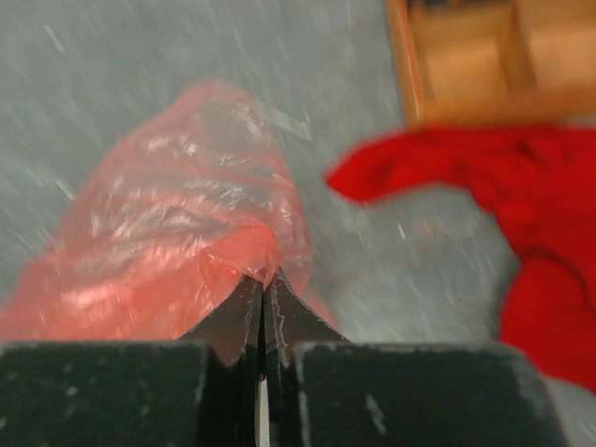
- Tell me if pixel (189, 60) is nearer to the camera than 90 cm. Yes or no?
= Yes
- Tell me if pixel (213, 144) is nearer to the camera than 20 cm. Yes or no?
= No
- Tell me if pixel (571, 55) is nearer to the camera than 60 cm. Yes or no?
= Yes
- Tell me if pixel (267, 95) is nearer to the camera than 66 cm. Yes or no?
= Yes
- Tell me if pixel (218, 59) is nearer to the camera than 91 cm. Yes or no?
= Yes
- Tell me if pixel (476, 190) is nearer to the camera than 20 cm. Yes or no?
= No
